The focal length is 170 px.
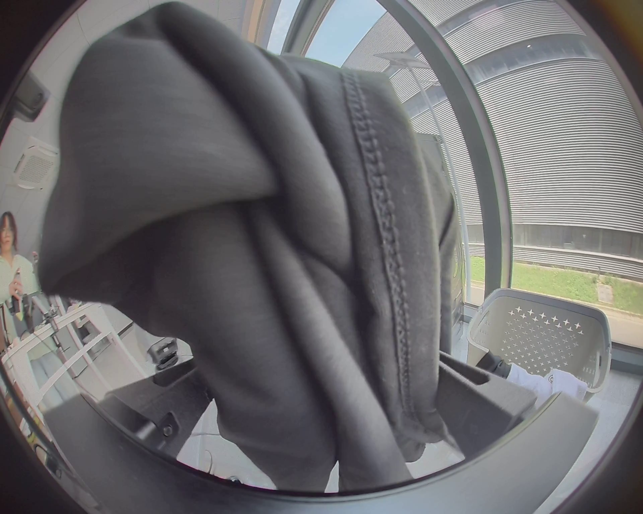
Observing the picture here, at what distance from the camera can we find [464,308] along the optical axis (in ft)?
1.99

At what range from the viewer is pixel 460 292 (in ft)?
1.83
